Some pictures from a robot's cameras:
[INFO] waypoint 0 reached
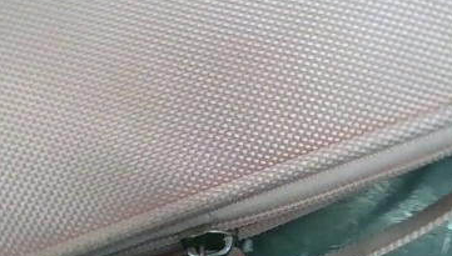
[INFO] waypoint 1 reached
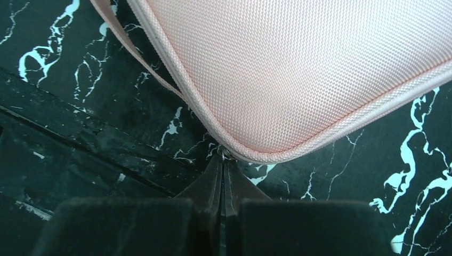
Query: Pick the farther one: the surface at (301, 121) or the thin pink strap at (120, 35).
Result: My answer is the thin pink strap at (120, 35).
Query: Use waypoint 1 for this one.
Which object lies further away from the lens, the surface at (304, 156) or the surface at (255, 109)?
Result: The surface at (304, 156) is deeper.
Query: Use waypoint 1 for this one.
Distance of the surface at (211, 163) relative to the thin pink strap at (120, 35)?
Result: My estimate is 15.7 centimeters.
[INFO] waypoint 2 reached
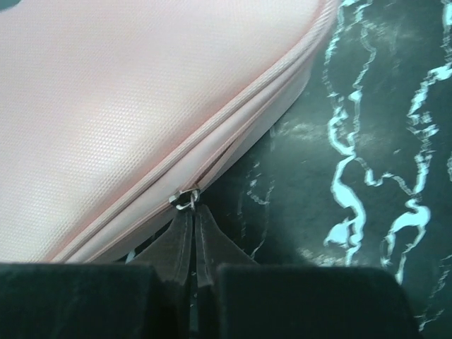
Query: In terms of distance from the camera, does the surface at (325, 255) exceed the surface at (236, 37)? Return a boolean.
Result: true
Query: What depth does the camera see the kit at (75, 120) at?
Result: The depth is 12.5 centimeters.
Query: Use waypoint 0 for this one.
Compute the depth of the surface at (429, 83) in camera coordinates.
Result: Looks like 12.2 centimeters.
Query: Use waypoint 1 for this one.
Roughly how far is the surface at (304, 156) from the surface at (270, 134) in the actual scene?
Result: About 11.6 centimeters.
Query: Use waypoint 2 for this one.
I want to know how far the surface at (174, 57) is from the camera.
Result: It's 12.4 centimeters away.
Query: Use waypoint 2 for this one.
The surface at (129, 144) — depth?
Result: Approximately 12.1 centimeters.
